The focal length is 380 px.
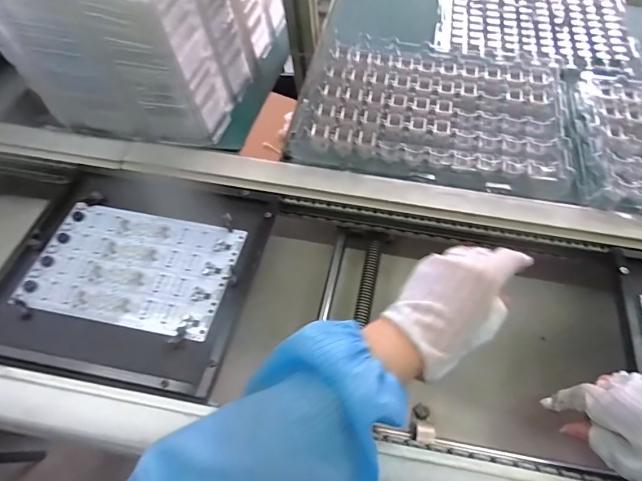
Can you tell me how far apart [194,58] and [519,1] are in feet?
1.698

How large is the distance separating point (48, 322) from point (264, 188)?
26.0 centimetres

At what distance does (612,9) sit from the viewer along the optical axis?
56.6cm

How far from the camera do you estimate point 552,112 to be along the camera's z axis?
45.8 cm

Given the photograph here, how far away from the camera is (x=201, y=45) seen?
471 millimetres

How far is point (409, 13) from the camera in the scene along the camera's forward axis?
2.237 ft

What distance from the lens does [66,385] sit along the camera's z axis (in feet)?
1.232

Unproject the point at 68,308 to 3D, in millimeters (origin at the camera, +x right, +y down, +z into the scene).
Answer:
(-254, 69, 420)

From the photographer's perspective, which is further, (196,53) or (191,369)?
(196,53)

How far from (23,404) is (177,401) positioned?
0.132 metres

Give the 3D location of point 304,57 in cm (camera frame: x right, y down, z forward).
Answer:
(-2.3, -29.6, 62.5)

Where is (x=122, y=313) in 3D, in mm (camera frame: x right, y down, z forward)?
(-199, 75, 413)

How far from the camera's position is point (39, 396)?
0.370 metres

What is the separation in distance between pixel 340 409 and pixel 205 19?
458mm

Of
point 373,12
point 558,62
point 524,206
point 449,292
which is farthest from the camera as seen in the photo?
point 373,12

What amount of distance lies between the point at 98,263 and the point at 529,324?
1.785ft

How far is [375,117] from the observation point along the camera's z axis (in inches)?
18.97

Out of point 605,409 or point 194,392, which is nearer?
point 605,409

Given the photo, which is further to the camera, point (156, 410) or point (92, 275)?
point (92, 275)

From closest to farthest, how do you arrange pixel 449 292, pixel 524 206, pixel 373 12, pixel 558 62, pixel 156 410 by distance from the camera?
pixel 449 292 → pixel 156 410 → pixel 524 206 → pixel 558 62 → pixel 373 12

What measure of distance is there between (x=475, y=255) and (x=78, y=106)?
512 mm

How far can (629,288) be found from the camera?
14.95 inches

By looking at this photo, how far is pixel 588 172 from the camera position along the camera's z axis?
420 mm
